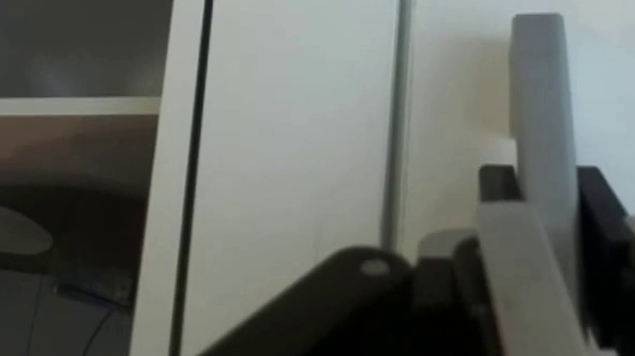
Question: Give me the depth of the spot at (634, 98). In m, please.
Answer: The spot at (634, 98) sits about 0.186 m away.

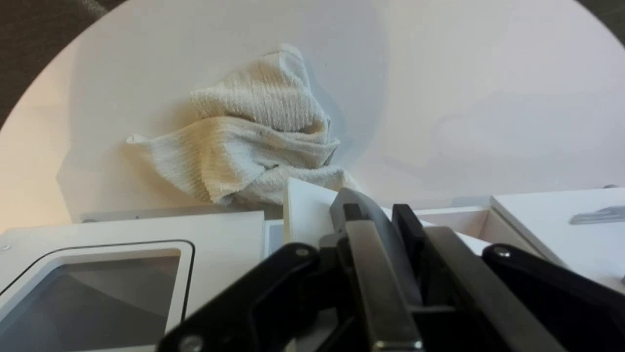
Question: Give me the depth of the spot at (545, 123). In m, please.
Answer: The spot at (545, 123) sits about 0.424 m away.

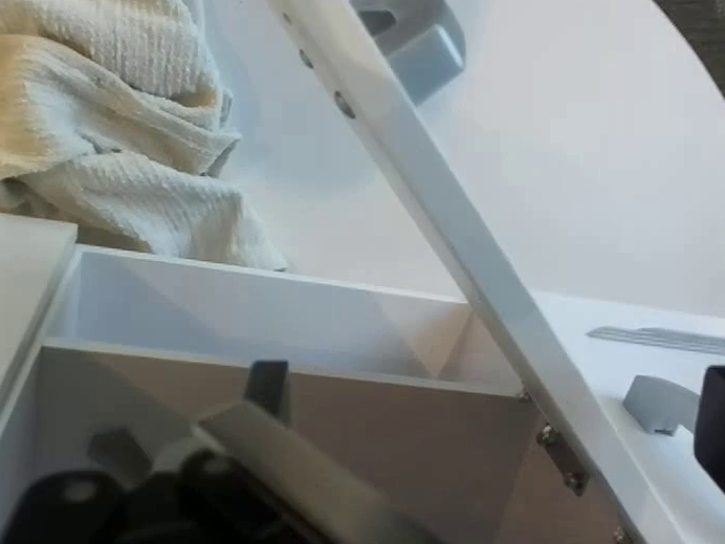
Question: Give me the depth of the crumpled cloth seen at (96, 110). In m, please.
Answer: The crumpled cloth seen at (96, 110) sits about 0.428 m away.

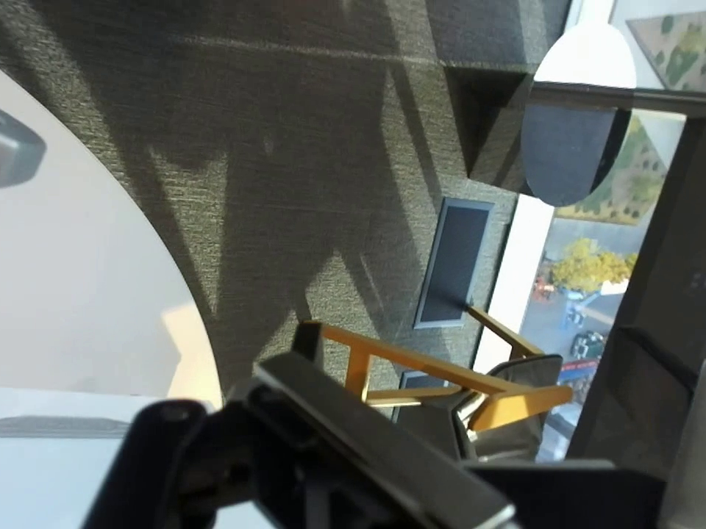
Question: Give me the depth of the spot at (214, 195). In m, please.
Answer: The spot at (214, 195) sits about 1.257 m away.

